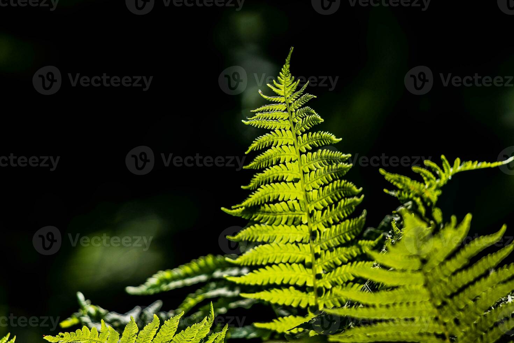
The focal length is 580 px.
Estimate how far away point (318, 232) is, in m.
0.656
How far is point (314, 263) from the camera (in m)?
0.645
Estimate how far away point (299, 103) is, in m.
0.645
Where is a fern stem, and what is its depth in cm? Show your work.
Position in the image: (305, 198)
Edge pixels: (285, 87), (318, 307)
Apparent size = sqrt((318 - 285)^2 + (307 - 87)^2) = 222 px
Real size ≈ 25.0 cm
Depth = focal length * real size / apparent size = 580 * 25.0 / 222 = 65.3 cm
